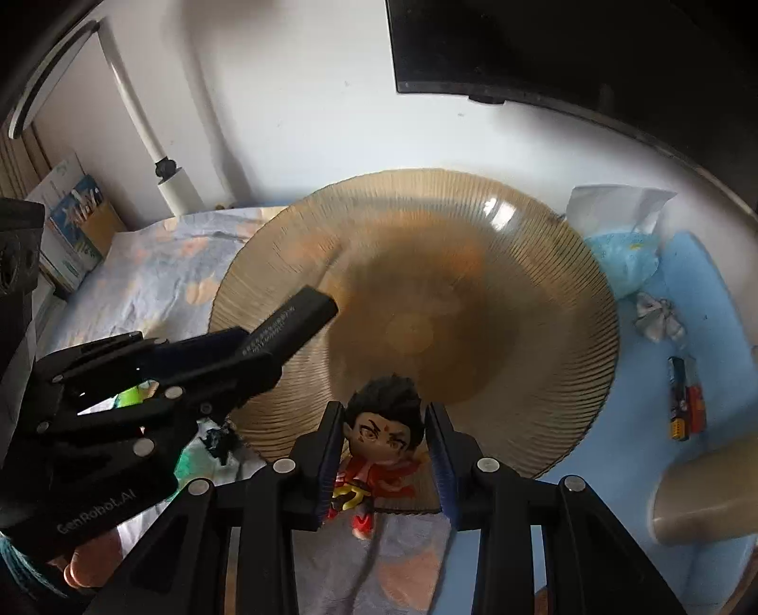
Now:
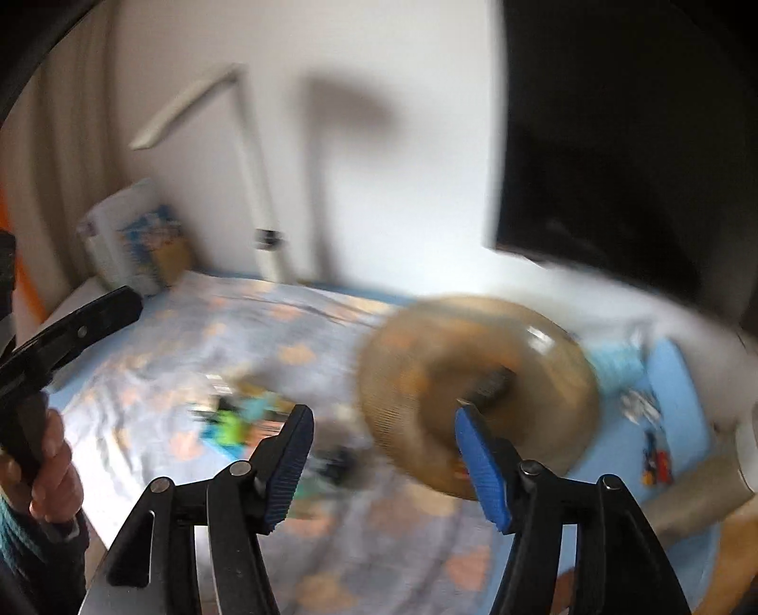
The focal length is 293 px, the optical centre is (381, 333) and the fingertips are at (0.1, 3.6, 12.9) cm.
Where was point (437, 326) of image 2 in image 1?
[355, 218]
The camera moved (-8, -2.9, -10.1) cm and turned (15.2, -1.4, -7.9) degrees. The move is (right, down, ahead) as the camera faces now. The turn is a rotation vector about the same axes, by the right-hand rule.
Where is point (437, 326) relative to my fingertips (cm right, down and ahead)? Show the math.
Match in image 1: (355, 218)
Lens distortion: small
With the camera's turn undone = (355, 218) rotated by (-15.2, 1.4, 7.9) degrees = (374, 299)
Shift in x = 374 - 437 = -63 px
Pixels from centre = 374 - 381 = -7 px
Depth = (focal length * move right - pixels from centre * move ahead) / shift = (293 * (-8) - (-7) * (-10.1)) / (-63) = (-2344 - 70.7) / (-63) = -2414.7 / (-63) = 38.3 cm
Right of the camera ≈ 7.5 cm
Down from the camera ≈ -1.0 cm
Offset = (right, down, depth) - fingertips = (7.5, -1.0, 38.3) - (0.1, 3.6, 12.9) = (7.4, -4.6, 25.4) cm
Is that point where the fingertips would close? no
